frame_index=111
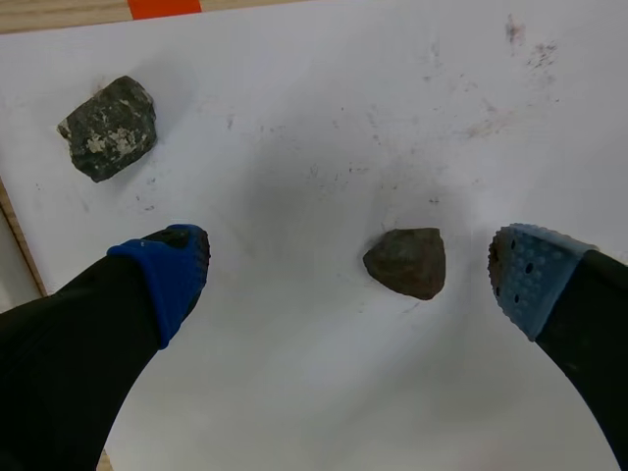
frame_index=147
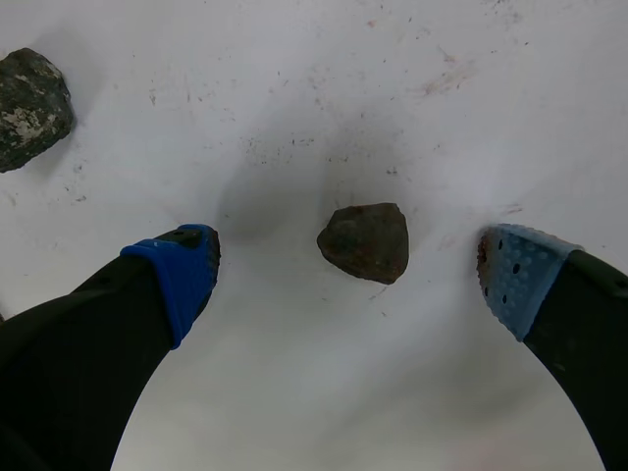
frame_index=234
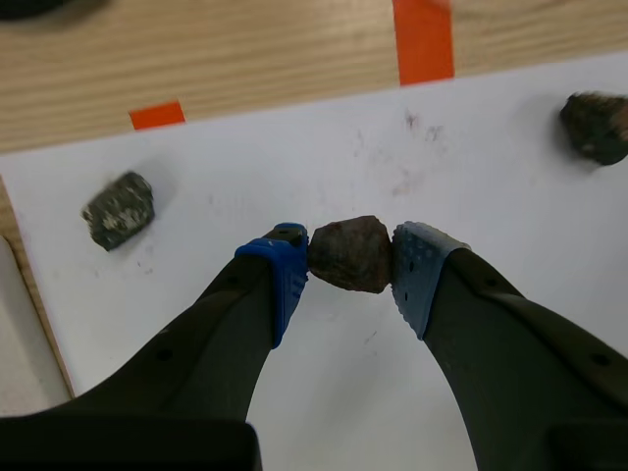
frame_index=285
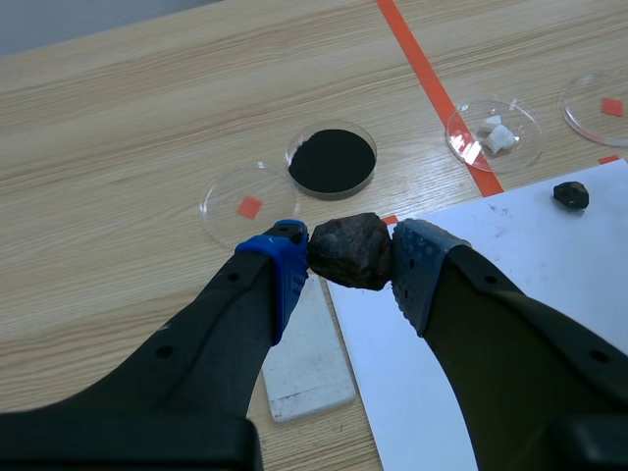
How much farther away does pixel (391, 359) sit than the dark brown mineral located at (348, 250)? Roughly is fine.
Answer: 16 cm
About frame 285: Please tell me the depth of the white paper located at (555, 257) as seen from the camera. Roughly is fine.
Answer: 32 cm
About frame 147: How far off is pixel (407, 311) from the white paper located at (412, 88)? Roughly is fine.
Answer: 7 cm
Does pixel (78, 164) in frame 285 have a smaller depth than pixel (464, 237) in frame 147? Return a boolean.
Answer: false
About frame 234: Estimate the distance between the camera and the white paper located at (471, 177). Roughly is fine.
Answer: 15 cm
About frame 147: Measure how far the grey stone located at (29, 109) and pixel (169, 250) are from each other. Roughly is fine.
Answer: 5 cm
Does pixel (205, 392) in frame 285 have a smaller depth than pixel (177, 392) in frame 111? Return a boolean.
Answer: true
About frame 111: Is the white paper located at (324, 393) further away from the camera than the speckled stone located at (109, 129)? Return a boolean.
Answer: true
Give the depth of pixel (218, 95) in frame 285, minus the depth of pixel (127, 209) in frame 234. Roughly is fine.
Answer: 30 cm
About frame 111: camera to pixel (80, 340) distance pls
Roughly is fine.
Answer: 7 cm
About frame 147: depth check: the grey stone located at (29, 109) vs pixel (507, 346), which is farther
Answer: pixel (507, 346)
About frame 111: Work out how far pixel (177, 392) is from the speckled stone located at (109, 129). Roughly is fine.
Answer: 11 cm
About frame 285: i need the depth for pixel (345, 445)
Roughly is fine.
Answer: 27 cm
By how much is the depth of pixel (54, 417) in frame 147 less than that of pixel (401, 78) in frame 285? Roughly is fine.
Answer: 36 cm
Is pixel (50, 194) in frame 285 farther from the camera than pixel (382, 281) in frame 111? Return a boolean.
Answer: true
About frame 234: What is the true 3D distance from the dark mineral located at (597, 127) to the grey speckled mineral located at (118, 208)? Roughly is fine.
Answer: 17 cm
